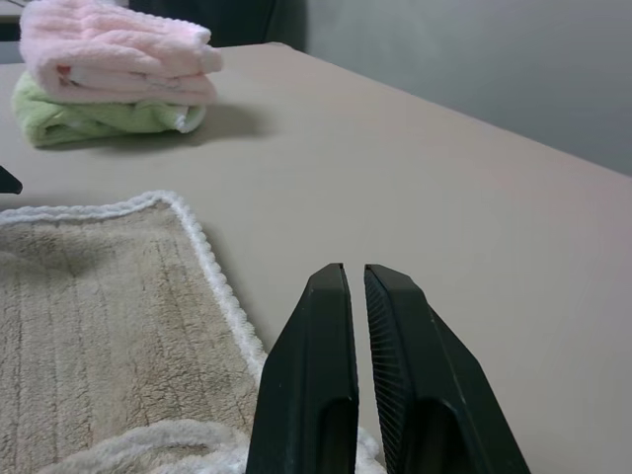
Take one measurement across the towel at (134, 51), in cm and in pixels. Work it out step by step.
Actual size ≈ 15.4 cm
Edges: (19, 50), (220, 53)
Size in pixels = √((220 − 19)² + (53 − 50)²) = 201 px
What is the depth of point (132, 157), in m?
0.31
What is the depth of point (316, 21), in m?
0.87
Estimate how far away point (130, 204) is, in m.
0.25
